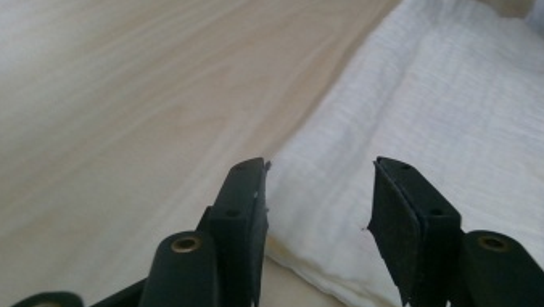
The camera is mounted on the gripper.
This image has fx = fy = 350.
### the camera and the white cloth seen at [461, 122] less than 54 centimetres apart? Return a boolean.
true

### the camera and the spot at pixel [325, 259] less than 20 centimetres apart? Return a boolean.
true

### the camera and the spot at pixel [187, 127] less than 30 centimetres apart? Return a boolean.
true

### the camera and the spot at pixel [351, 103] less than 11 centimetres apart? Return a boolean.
false

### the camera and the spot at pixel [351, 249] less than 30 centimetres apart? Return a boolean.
true

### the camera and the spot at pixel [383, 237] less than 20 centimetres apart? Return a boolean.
true

